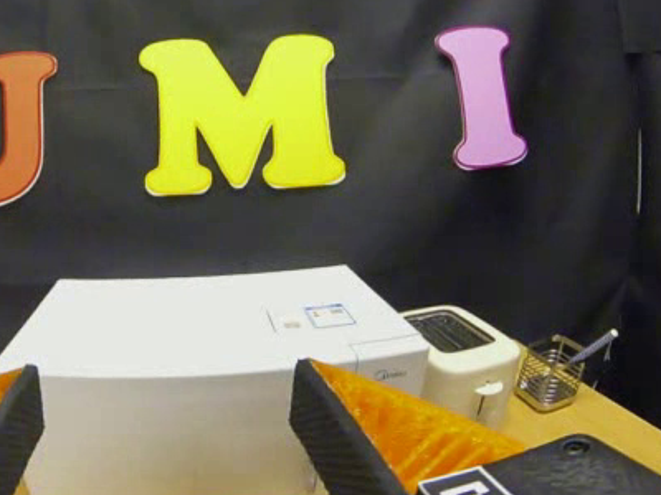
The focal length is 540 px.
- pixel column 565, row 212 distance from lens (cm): 103
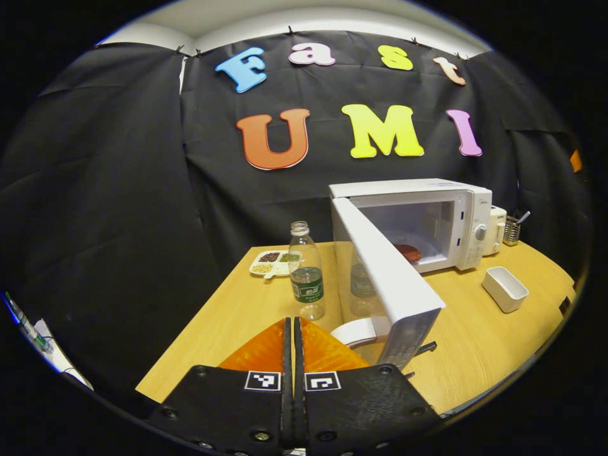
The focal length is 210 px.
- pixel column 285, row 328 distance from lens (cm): 12
